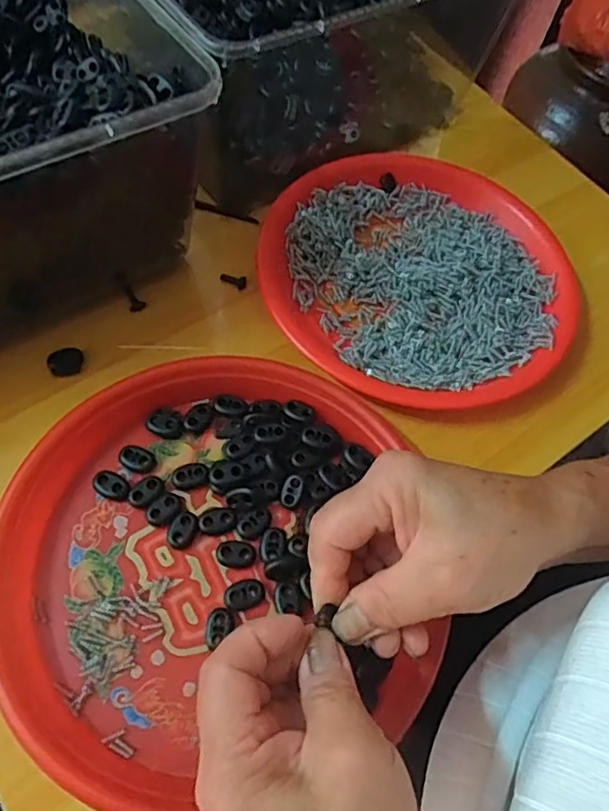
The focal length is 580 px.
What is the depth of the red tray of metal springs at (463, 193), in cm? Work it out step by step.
Edge pixels: (258, 287), (580, 287)
Actual span ≈ 23.5 cm
Span in pixels = 580 - 258 = 322 px
Depth = focal length × actual span / span in pixels = 580 × 23.5 / 322 = 42.3 cm
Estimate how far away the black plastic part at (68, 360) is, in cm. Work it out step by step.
Edge pixels: (46, 362), (84, 362)
Actual span ≈ 2.5 cm
Span in pixels = 84 - 46 = 38 px
Depth = focal length × actual span / span in pixels = 580 × 2.5 / 38 = 38.2 cm
